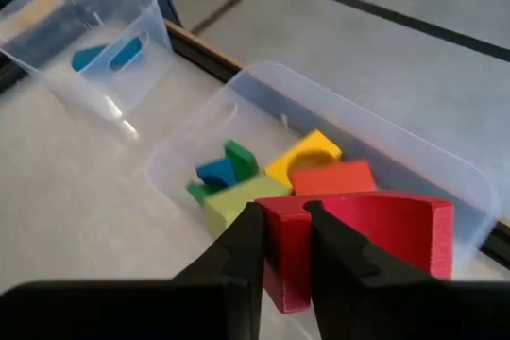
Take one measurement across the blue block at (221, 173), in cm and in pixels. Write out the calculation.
Physical size ~ 2.9 cm
Edges: (202, 179), (234, 170)
Apparent size = sqrt((234 - 202)**2 + (179 - 170)**2) = 33 px
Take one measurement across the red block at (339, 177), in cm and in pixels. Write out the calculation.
Physical size ~ 6.1 cm
Edges: (292, 181), (371, 175)
Apparent size = sqrt((371 - 292)**2 + (181 - 175)**2) = 79 px
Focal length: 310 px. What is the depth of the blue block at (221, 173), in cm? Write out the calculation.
Distance from the camera = focal length * physical size / apparent size = 310 * 2.9 / 33 = 27.2 cm
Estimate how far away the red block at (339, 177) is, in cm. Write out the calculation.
Distance from the camera = focal length * physical size / apparent size = 310 * 6.1 / 79 = 23.9 cm
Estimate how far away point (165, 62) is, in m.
0.38
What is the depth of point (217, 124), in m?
0.34
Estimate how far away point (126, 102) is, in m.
0.36
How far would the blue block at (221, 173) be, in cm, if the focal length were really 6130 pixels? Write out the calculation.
Distance from the camera = focal length * physical size / apparent size = 6130 * 2.9 / 33 = 538.7 cm
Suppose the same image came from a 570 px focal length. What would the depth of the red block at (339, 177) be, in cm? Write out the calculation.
Distance from the camera = focal length * physical size / apparent size = 570 * 6.1 / 79 = 44.0 cm
